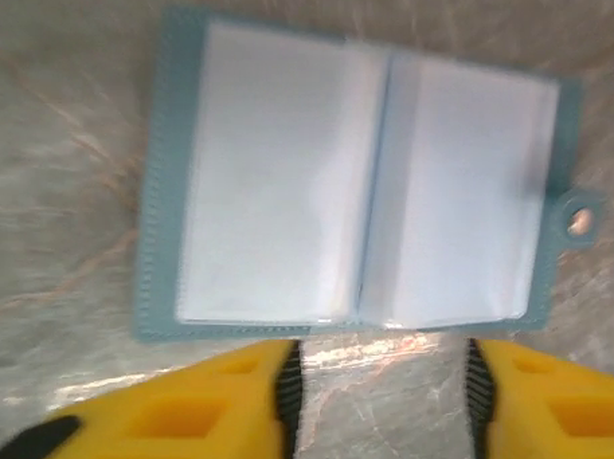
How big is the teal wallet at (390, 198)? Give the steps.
Actual size ≈ 16.4 cm
Edges: (145, 170), (596, 223)
Size in the image = √((596 − 145)² + (223 − 170)²) = 454 px
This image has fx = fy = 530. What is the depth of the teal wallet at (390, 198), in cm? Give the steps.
Depth = focal length × actual size / size in the image = 530 × 16.4 / 454 = 19.1 cm
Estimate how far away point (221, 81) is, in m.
0.167
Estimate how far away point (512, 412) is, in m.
0.068
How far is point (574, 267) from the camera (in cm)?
22.9
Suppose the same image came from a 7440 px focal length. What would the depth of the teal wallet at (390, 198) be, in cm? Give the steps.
Depth = focal length × actual size / size in the image = 7440 × 16.4 / 454 = 268.8 cm
